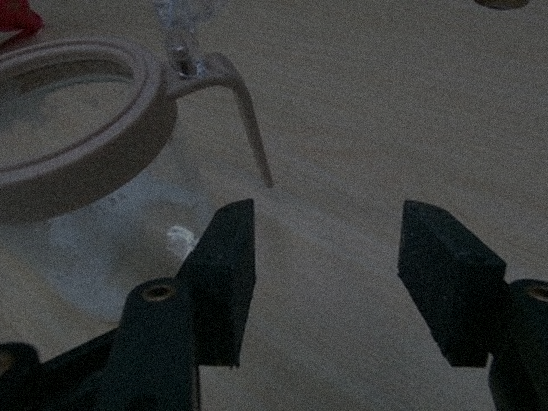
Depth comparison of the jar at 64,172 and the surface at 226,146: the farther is the surface at 226,146.
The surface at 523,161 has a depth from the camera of 20.5 cm.
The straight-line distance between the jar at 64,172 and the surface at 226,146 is 14.3 cm.
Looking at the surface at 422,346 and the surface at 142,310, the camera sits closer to the surface at 142,310.
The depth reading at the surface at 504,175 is 20.0 cm.
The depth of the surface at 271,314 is 16.5 cm.
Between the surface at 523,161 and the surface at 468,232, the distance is 16.4 cm.
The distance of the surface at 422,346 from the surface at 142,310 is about 12.4 cm.
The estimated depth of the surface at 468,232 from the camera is 8.0 cm.
